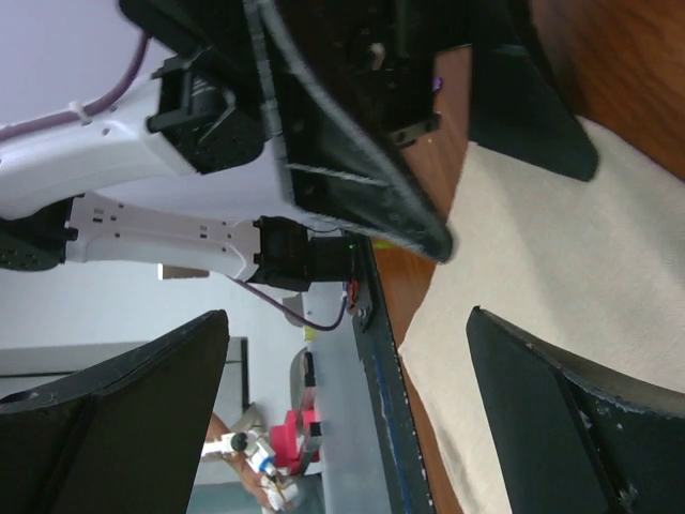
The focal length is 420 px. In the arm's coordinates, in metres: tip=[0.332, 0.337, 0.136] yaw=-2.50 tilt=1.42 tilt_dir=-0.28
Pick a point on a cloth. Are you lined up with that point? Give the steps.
Cloth: at (576, 261)
Where the gripper would land if it went straight down: (618, 307)
Error right in the image ≈ -0.024 m
Error up in the image ≈ 0.020 m
Image right, in the arm's axes = (cos(yaw), sin(yaw)) = (cos(-2.50), sin(-2.50)) = (-0.801, -0.598)
Image up, in the arm's axes = (-sin(yaw), cos(yaw)) = (0.598, -0.801)
Move = error right × image right + error up × image up = -0.024 × (-0.801, -0.598) + 0.020 × (0.598, -0.801) = (0.031, -0.002) m
New position = tip + move = (0.332, 0.337) + (0.031, -0.002) = (0.363, 0.335) m
Distance to move = √(0.031² + (-0.002)²) = 0.031 m
Lined up (within 0.02 m)? 0.031 ≥ 0.02, so no
